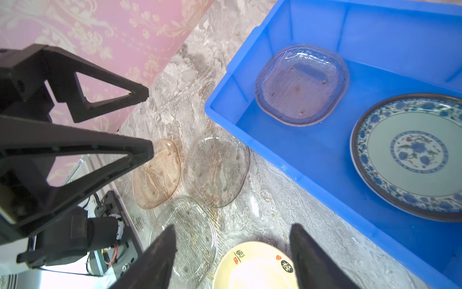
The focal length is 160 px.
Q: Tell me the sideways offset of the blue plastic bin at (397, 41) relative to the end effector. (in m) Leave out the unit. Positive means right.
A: +0.227
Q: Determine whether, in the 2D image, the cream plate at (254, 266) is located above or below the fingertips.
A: below
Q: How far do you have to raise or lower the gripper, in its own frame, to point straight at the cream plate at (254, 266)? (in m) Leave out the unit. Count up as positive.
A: -0.196
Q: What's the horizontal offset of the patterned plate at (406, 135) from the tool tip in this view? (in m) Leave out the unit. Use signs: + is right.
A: +0.240
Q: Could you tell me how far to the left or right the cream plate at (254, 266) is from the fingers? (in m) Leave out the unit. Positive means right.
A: +0.036
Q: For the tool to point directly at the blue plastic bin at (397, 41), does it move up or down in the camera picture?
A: up
